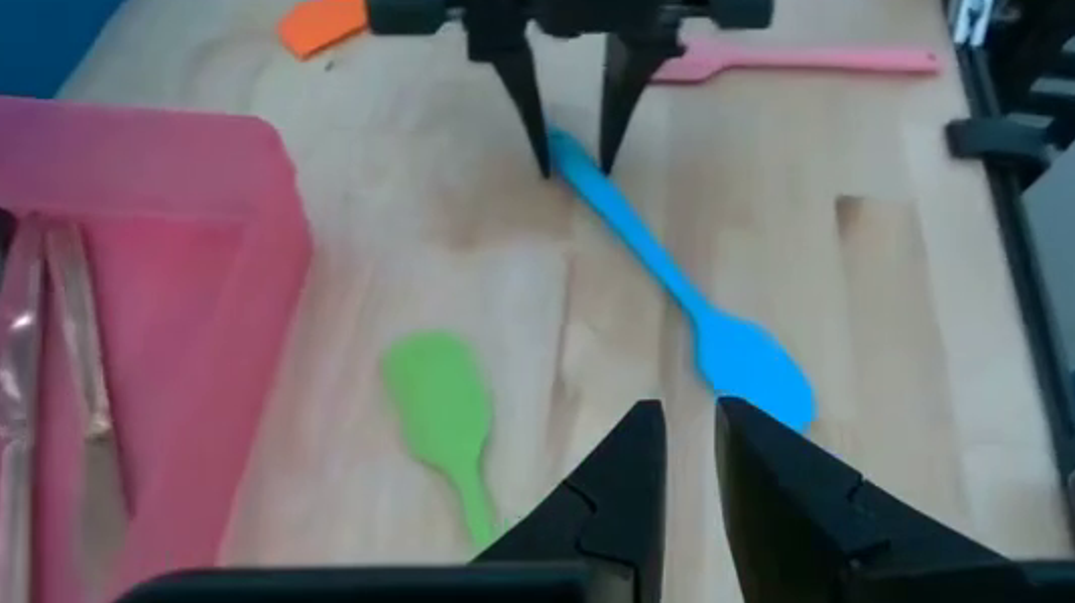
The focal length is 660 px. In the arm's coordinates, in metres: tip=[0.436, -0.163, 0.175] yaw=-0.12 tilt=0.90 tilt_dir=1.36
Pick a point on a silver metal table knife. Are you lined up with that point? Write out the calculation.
Silver metal table knife: at (103, 505)
Spot straight below the gripper: (597, 581)
Gap right in the image ≈ -0.199 m
Gap up in the image ≈ 0.024 m
Image right, in the arm's axes = (cos(yaw), sin(yaw)) = (cos(-0.12), sin(-0.12)) = (0.993, -0.120)
Image up, in the arm's axes = (-sin(yaw), cos(yaw)) = (0.120, 0.993)
Move = gap right * image right + gap up * image up = -0.199 * (0.993, -0.120) + 0.024 * (0.120, 0.993) = (-0.195, 0.048) m
New position = tip + move = (0.436, -0.163) + (-0.195, 0.048) = (0.241, -0.115) m
Distance to move = sqrt((-0.195)^2 + 0.048^2) = 0.201 m
Lined up (within 0.02 m)? 0.201 >= 0.02, so no
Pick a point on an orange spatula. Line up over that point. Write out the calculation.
Orange spatula: at (323, 21)
Spot straight below the gripper: (597, 581)
Gap right in the image ≈ -0.176 m
Gap up in the image ≈ 0.311 m
Image right, in the arm's axes = (cos(yaw), sin(yaw)) = (cos(-0.12), sin(-0.12)) = (0.993, -0.120)
Image up, in the arm's axes = (-sin(yaw), cos(yaw)) = (0.120, 0.993)
Move = gap right * image right + gap up * image up = -0.176 * (0.993, -0.120) + 0.311 * (0.120, 0.993) = (-0.137, 0.330) m
New position = tip + move = (0.436, -0.163) + (-0.137, 0.330) = (0.299, 0.167) m
Distance to move = sqrt((-0.137)^2 + 0.330^2) = 0.357 m
Lined up to begin with (within 0.02 m)? 0.357 >= 0.02, so no
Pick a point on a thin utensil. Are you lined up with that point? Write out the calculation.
Thin utensil: at (440, 394)
Spot straight below the gripper: (597, 581)
Gap right in the image ≈ -0.073 m
Gap up in the image ≈ 0.076 m
Image right, in the arm's axes = (cos(yaw), sin(yaw)) = (cos(-0.12), sin(-0.12)) = (0.993, -0.120)
Image up, in the arm's axes = (-sin(yaw), cos(yaw)) = (0.120, 0.993)
Move = gap right * image right + gap up * image up = -0.073 * (0.993, -0.120) + 0.076 * (0.120, 0.993) = (-0.063, 0.084) m
New position = tip + move = (0.436, -0.163) + (-0.063, 0.084) = (0.373, -0.079) m
Distance to move = sqrt((-0.063)^2 + 0.084^2) = 0.105 m
Lined up (within 0.02 m)? 0.105 >= 0.02, so no
